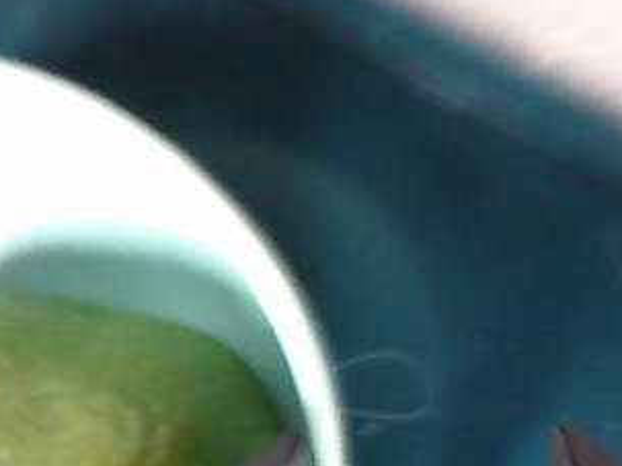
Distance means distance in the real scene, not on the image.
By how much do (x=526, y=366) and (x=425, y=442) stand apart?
0.024 m

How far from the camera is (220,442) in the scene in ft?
0.477

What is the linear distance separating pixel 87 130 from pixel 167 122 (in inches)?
1.86

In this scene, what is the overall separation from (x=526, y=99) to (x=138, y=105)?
0.248 feet

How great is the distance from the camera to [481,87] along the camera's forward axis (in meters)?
0.169

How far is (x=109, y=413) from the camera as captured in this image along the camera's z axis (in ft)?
0.456

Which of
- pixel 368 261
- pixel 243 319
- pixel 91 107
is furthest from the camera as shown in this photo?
pixel 368 261

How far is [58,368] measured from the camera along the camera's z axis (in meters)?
0.143

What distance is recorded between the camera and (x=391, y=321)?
176 mm

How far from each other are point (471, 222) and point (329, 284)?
0.030 metres

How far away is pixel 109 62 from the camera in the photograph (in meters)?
0.189

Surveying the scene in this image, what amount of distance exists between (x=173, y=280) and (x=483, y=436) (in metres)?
0.064

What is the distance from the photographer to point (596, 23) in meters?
0.168

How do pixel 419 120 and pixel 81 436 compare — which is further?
pixel 419 120

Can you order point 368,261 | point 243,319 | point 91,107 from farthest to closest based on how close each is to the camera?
point 368,261 > point 243,319 > point 91,107

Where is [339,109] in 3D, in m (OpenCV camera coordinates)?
(0.006, -0.024, 0.177)

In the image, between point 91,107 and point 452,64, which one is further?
point 452,64

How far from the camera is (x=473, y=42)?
17.2 cm

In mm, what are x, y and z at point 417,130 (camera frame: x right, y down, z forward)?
(20, -19, 174)

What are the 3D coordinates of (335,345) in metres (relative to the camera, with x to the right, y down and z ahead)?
(0.005, 0.022, 0.179)

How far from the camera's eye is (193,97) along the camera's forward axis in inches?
7.27

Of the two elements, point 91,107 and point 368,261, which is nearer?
point 91,107
